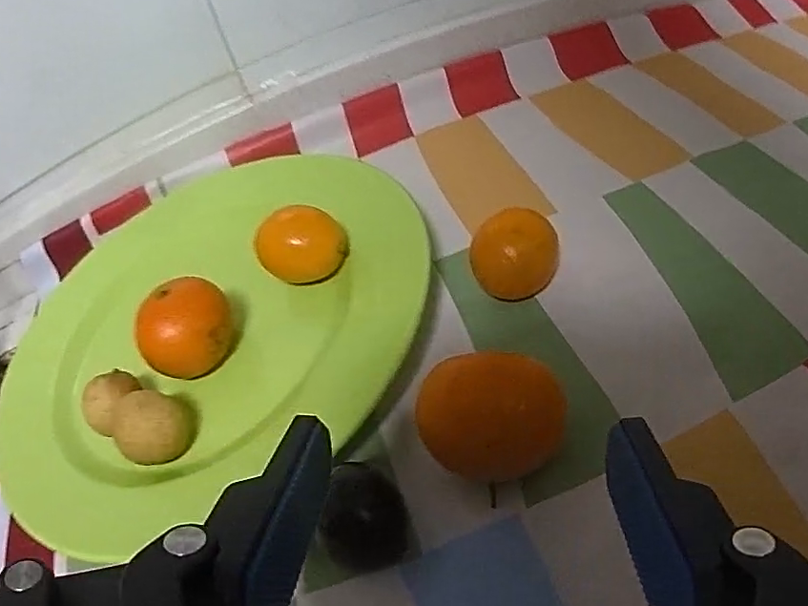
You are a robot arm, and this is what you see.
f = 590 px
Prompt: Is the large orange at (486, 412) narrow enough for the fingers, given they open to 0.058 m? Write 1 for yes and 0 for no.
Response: 1

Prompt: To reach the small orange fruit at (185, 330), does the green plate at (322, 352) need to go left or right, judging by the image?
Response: left

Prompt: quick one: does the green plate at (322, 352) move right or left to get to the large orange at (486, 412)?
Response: right

